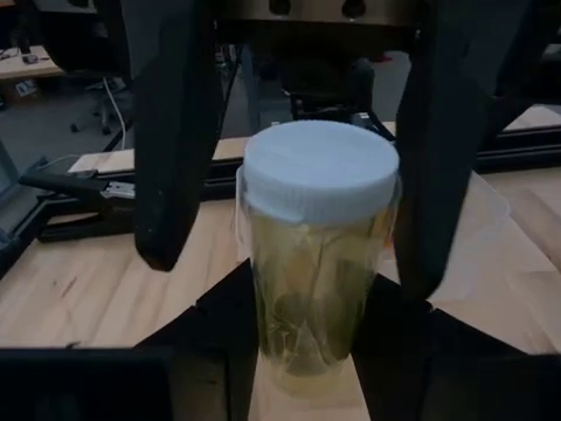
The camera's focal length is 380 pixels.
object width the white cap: 1.0 inches
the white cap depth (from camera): 2.5 inches
